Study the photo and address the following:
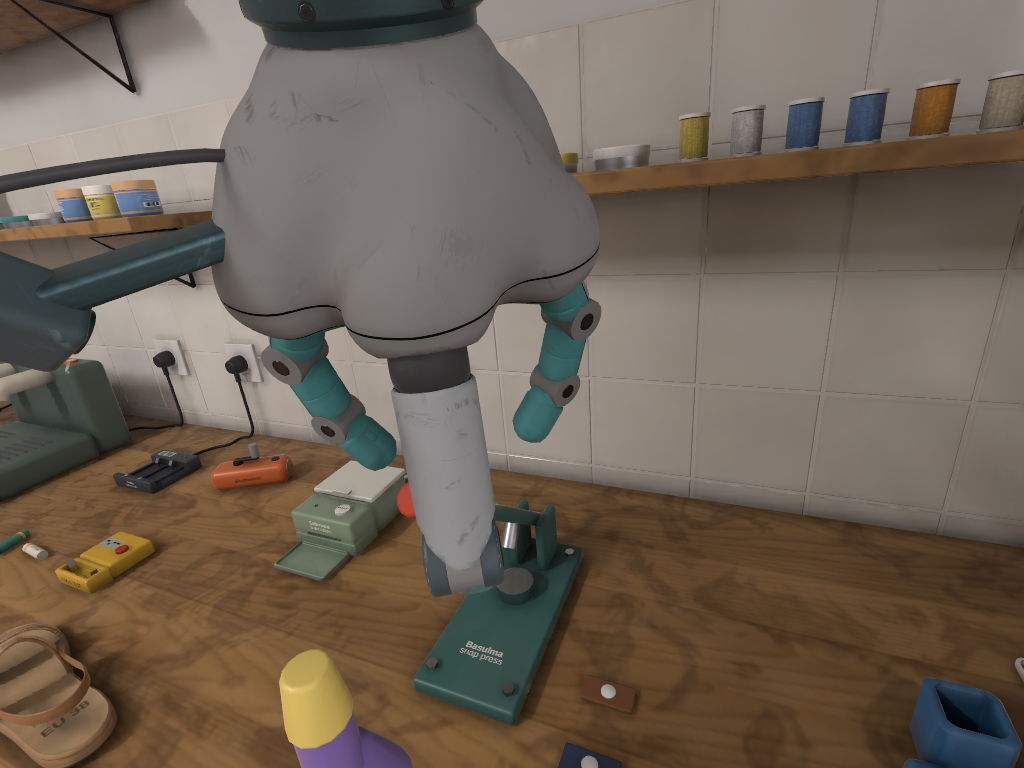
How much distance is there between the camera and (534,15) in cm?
61.9

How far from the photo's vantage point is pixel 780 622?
0.545 metres

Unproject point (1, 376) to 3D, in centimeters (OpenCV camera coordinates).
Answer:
(-108.5, -1.6, 106.9)

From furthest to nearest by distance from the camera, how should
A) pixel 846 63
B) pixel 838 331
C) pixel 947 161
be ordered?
pixel 838 331 → pixel 846 63 → pixel 947 161

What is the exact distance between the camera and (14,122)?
1071mm

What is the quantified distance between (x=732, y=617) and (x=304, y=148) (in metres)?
0.613

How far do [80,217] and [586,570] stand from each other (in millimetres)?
1023

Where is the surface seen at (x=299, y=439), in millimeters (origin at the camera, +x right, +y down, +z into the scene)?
(-457, 119, 1082)

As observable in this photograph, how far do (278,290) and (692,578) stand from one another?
2.031 ft

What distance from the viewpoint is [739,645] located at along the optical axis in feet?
1.714

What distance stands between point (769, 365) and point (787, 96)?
31.2 centimetres

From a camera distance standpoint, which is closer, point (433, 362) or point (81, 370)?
point (433, 362)

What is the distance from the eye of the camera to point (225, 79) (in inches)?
32.53

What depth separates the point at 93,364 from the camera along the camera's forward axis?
1050mm

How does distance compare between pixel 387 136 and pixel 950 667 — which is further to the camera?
pixel 950 667

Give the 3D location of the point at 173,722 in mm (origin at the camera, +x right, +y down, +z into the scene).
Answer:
(-333, 333, 495)

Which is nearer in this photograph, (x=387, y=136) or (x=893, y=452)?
(x=387, y=136)

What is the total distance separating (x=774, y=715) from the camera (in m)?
0.453

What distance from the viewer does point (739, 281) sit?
2.087 feet

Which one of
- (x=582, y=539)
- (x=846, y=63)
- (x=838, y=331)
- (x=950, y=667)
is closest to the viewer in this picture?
(x=950, y=667)

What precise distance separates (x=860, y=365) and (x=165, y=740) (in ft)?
2.791

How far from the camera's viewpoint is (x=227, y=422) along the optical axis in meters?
1.159

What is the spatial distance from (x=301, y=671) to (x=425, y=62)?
0.259m
